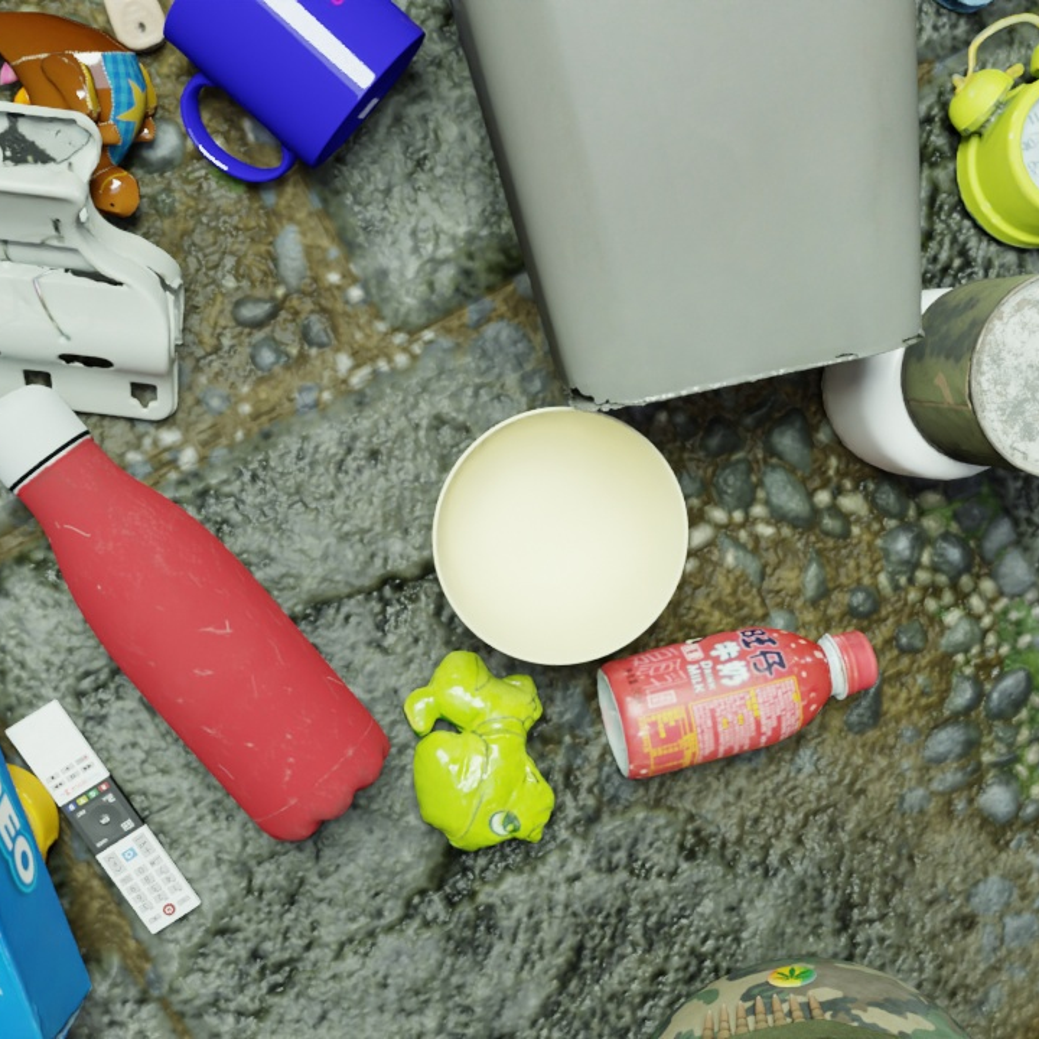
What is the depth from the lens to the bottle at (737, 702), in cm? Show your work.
Edges: (604, 727), (876, 656)
True size across the view ~ 14.3 cm
Size in pixels = sqrt((876 - 604)**2 + (727 - 656)**2) = 281 px
Focal length ~ 1320 px
Depth = focal length * true size / size in pixels = 1320 * 14.3 / 281 = 67.2 cm
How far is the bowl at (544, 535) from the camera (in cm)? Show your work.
Edges: (431, 535), (689, 535)
True size across the view ~ 12.4 cm
Size in pixels = 689 - 431 = 258 px
Depth = focal length * true size / size in pixels = 1320 * 12.4 / 258 = 63.4 cm
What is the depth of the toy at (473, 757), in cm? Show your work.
Edges: (470, 651), (470, 851)
True size across the view ~ 10.0 cm
Size in pixels = 851 - 651 = 200 px
Depth = focal length * true size / size in pixels = 1320 * 10.0 / 200 = 66.0 cm
